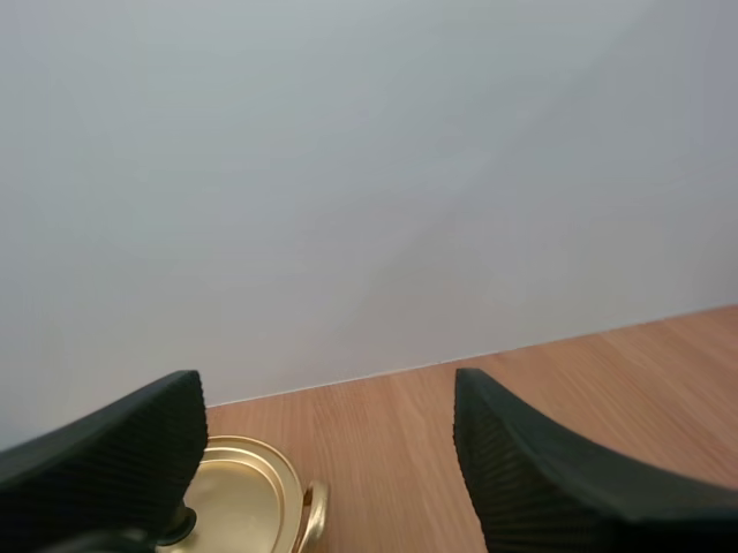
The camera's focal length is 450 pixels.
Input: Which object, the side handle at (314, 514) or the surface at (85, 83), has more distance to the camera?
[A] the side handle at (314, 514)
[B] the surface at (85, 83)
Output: [B]
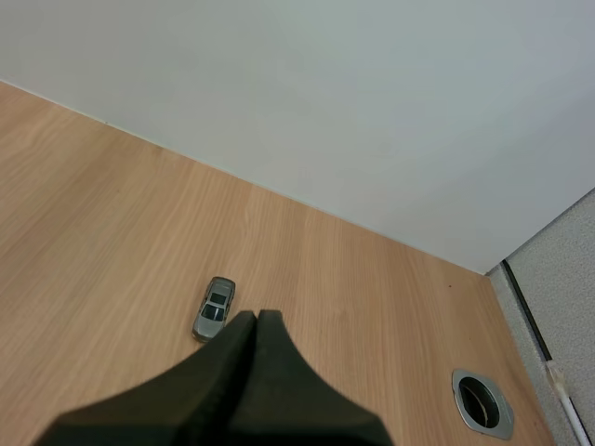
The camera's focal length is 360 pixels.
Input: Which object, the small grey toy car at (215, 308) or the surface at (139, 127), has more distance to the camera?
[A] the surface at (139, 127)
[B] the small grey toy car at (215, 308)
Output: [A]
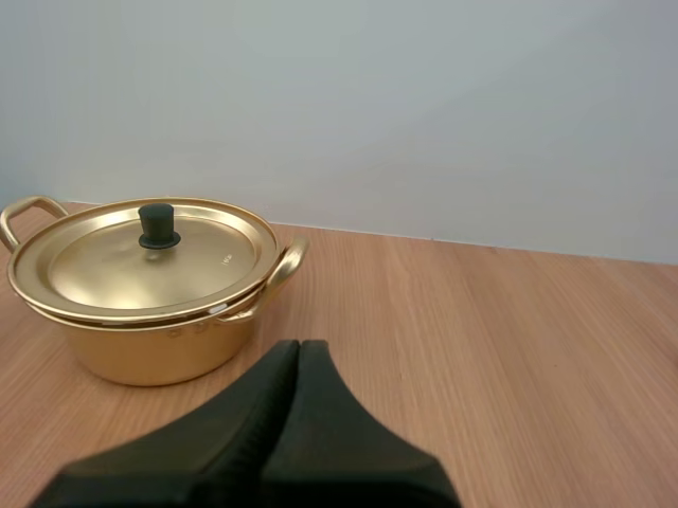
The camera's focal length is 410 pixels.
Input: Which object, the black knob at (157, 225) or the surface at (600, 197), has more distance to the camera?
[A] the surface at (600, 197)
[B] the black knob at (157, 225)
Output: [A]
